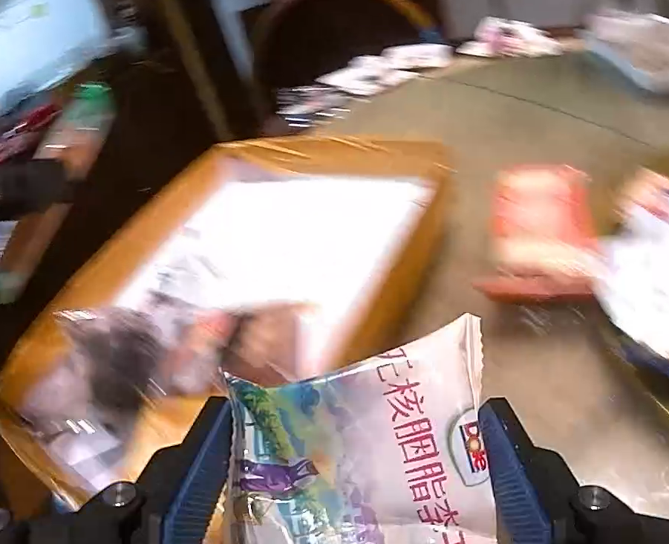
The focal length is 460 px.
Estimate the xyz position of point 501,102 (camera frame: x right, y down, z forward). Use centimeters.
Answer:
(20.2, -20.9, 50.7)

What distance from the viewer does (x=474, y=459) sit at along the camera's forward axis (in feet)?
0.38

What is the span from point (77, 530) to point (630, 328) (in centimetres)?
24.0

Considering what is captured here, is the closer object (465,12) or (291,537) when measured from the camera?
(291,537)

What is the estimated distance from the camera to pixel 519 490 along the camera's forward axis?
7.9 centimetres

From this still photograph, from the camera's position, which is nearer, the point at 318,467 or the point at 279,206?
the point at 318,467

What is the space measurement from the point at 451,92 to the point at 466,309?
1.250 ft

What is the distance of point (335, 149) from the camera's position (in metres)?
0.38

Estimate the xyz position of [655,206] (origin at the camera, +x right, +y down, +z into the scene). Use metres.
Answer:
(0.204, -0.045, 0.238)

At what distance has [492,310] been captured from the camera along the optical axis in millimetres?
288

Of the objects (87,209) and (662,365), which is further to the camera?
(87,209)

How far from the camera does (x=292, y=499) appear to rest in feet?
0.37

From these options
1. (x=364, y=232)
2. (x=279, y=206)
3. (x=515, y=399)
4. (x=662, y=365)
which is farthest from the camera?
(x=279, y=206)

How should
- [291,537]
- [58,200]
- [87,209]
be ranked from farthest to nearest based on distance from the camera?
[87,209] → [58,200] → [291,537]

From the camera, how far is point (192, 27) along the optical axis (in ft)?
4.63

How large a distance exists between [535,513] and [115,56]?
1401 millimetres

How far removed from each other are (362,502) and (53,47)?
145.0cm

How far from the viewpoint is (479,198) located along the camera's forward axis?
0.38 metres

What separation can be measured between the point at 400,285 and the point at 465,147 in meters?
0.25

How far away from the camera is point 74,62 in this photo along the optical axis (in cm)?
106.9

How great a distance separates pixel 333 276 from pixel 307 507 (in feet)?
0.66

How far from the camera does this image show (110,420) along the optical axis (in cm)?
23.8

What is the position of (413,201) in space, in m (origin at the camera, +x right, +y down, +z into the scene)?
(0.060, -0.054, 0.340)
